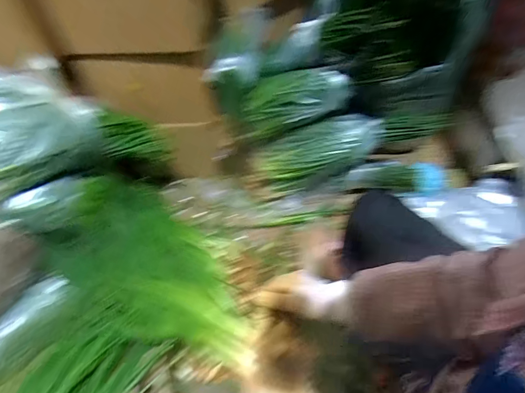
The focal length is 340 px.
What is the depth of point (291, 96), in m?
0.890
